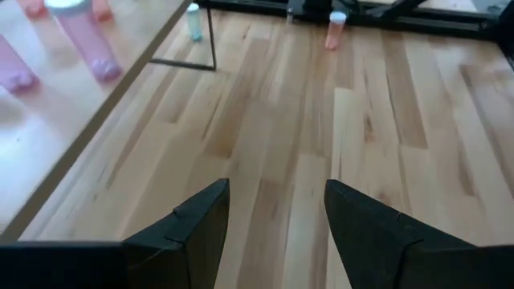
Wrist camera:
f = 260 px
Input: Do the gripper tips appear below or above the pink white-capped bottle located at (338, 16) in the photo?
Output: below
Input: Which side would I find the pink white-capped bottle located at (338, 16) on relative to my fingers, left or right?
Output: right
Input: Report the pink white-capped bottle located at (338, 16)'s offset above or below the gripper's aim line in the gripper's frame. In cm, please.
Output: 11.5 centimetres up
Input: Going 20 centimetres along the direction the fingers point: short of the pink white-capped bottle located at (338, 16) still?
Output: yes
